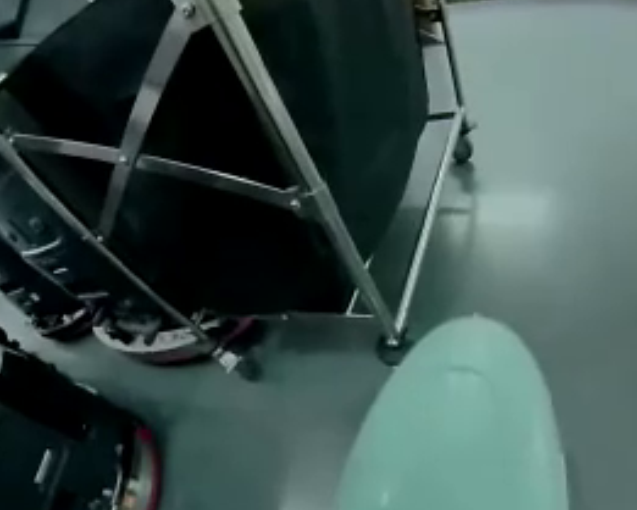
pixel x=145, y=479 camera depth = 79 cm
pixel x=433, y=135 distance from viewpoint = 120 cm
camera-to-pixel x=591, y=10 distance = 206 cm
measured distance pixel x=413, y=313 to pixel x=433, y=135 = 67 cm
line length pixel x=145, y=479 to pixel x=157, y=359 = 35 cm
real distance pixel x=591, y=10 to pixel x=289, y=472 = 331 cm
